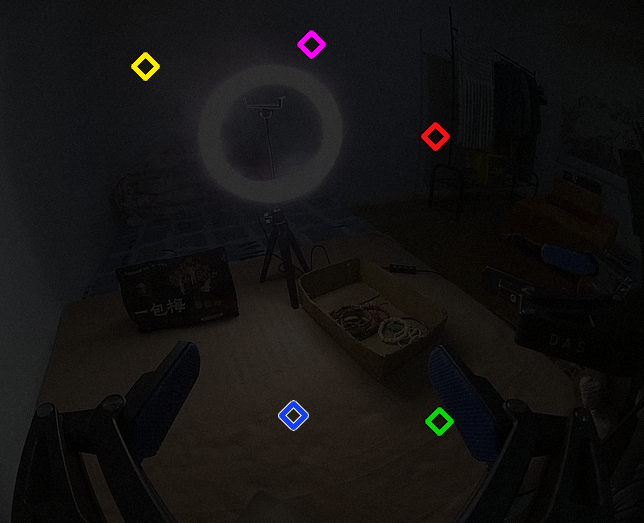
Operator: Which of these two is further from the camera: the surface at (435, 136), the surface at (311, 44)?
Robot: The surface at (435, 136)
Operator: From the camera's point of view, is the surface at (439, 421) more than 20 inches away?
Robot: No
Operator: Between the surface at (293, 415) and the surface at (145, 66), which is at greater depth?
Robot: The surface at (145, 66)
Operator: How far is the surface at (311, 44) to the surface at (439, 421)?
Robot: 78.1 inches
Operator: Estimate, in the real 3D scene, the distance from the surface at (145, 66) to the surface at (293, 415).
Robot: 69.9 inches
